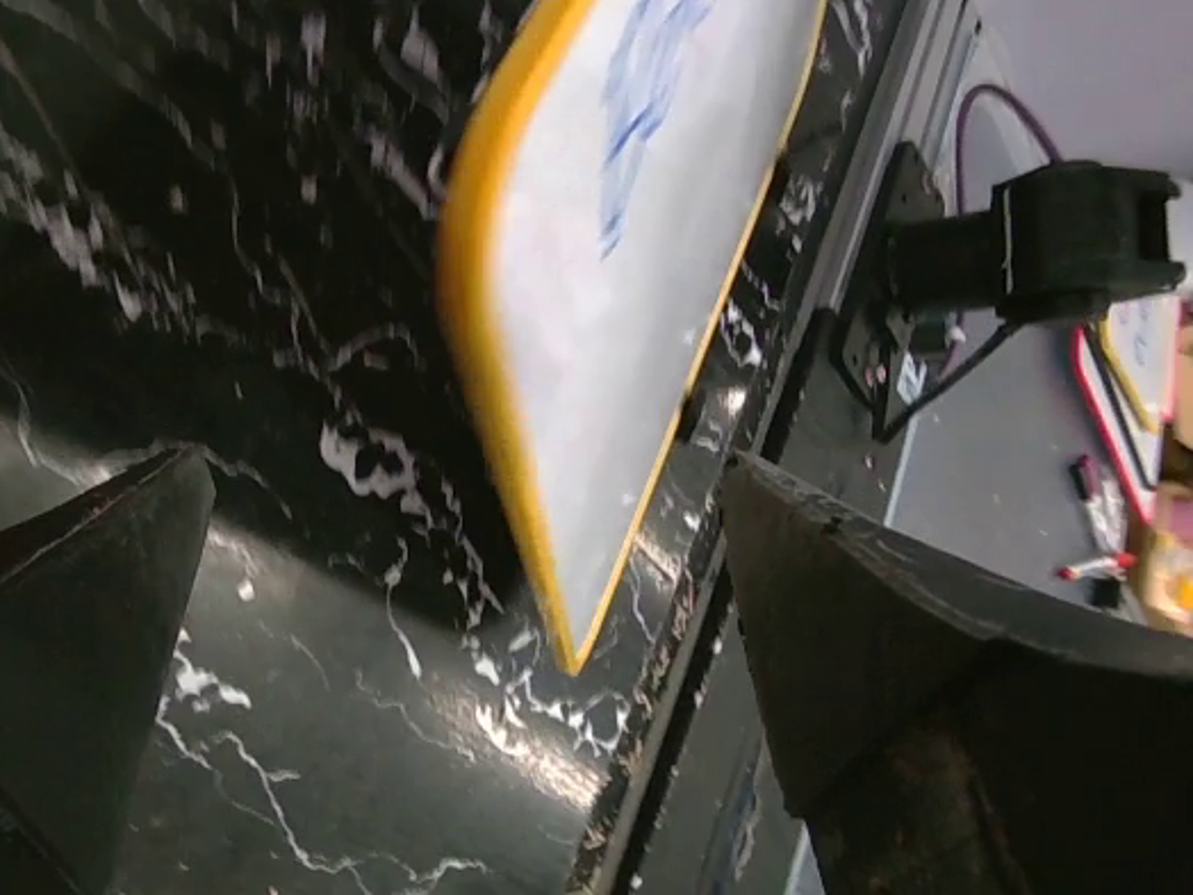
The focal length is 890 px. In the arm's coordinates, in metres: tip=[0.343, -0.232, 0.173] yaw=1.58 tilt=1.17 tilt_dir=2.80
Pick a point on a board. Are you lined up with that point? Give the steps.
Board: at (634, 115)
Where the gripper would land if lowered straight down: (142, 489)
Error right in the image ~ 0.036 m
Error up in the image ~ 0.072 m
Image right, in the arm's axes = (cos(yaw), sin(yaw)) = (cos(1.58), sin(1.58)) = (-0.009, 1.000)
Image up, in the arm's axes = (-sin(yaw), cos(yaw)) = (-1.000, -0.009)
Move = error right * image right + error up * image up = 0.036 * (-0.009, 1.000) + 0.072 * (-1.000, -0.009) = (-0.072, 0.035) m
New position = tip + move = (0.343, -0.232) + (-0.072, 0.035) = (0.271, -0.197) m
Distance to move = sqrt((-0.072)**2 + 0.035**2) = 0.080 m
Lined up (within 0.02 m)? 0.080 >= 0.02, so no
